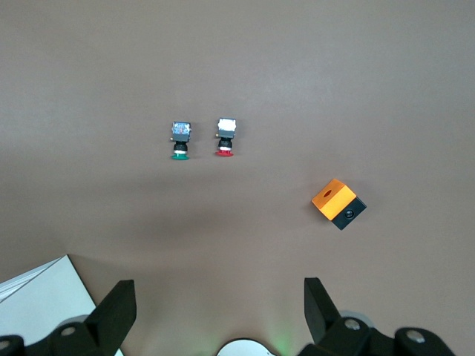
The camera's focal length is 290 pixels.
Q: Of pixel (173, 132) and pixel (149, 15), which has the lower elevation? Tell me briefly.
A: The one that's lower is pixel (149, 15).
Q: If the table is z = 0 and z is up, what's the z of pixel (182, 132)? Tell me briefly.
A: Relative to the table, the height of pixel (182, 132) is 28 millimeters.
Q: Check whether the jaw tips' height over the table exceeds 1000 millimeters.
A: no
